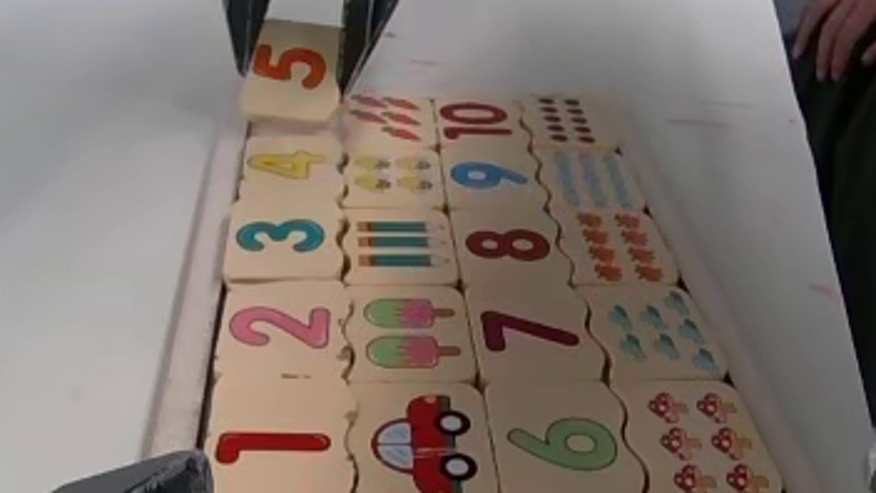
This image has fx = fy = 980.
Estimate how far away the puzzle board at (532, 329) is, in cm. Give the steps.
True size ≈ 13.0 cm
Endpoints: (173, 337), (735, 326)
Size in the image = √((735 - 173)² + (337 - 326)²) = 562 px
Distance from the camera = focal length · true size / size in the image = 980 · 13.0 / 562 = 22.7 cm
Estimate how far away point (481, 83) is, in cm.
34.5
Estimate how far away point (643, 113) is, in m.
0.33
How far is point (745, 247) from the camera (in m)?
0.27
